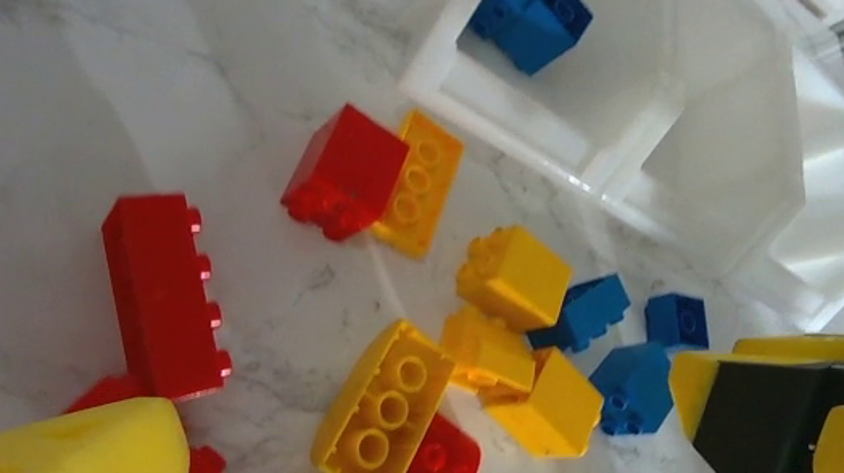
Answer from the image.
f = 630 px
Measured across, the red lego at (x=340, y=189) comes to 36 millimeters.
The estimated distance from the blue brick at (x=595, y=306) to the red lego at (x=340, y=189) is 139 millimeters.
The yellow brick at (x=376, y=422) sits 233 millimeters from the camera.
The picture puts the blue brick at (x=595, y=306) at a depth of 309 millimeters.
